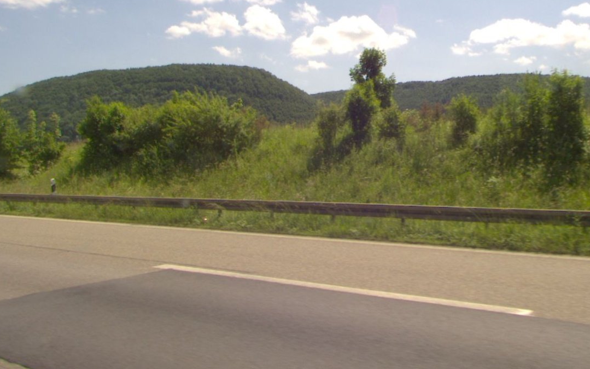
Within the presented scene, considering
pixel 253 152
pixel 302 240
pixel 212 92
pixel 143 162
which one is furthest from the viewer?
pixel 143 162

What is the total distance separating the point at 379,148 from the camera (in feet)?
61.4

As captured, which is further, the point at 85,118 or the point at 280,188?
the point at 85,118

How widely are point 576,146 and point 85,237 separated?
13.1m

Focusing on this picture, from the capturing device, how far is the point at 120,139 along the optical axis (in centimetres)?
2819

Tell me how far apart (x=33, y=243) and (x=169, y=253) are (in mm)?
3667

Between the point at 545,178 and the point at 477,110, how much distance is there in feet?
15.4

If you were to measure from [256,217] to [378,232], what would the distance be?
3.88 meters

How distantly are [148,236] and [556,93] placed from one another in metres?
11.7

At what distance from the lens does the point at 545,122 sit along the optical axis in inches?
593

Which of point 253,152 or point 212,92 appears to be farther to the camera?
point 212,92

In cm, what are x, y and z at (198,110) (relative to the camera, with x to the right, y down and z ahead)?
(-438, -328, 2513)

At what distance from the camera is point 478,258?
9.48 metres

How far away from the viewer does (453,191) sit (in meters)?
14.8

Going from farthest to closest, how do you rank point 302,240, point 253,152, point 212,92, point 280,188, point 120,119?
1. point 120,119
2. point 212,92
3. point 253,152
4. point 280,188
5. point 302,240

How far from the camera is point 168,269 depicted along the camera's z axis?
900cm

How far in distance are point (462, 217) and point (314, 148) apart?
9880 millimetres

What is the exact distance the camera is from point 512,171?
1507 cm

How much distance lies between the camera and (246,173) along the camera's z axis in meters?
20.7

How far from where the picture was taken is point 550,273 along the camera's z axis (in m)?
8.00

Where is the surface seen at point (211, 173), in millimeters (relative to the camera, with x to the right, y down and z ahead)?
(-3359, -439, 22578)

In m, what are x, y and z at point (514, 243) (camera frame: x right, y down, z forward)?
(4.40, 1.14, 10.38)

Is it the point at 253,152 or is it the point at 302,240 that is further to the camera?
the point at 253,152
